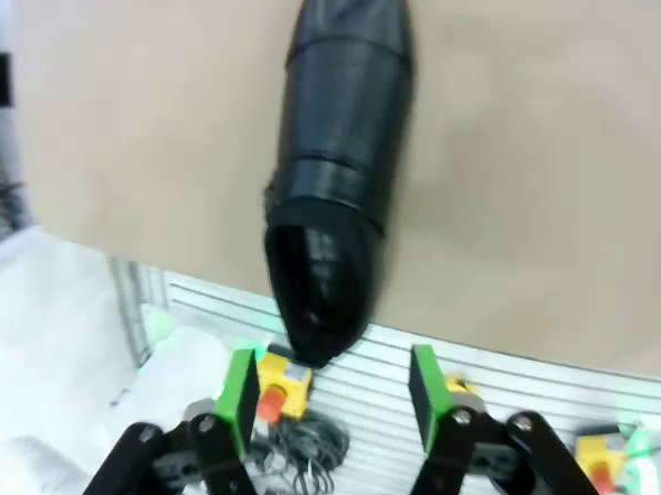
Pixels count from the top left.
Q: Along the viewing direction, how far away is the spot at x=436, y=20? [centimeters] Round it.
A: It's about 23 cm away.
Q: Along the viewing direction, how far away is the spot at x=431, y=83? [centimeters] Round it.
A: It's about 25 cm away.
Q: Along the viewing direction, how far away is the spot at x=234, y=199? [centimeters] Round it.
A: It's about 34 cm away.
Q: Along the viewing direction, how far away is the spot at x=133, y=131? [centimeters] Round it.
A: It's about 34 cm away.
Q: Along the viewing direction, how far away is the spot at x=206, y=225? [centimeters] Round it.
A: It's about 36 cm away.
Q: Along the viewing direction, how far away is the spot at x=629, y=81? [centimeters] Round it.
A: It's about 20 cm away.
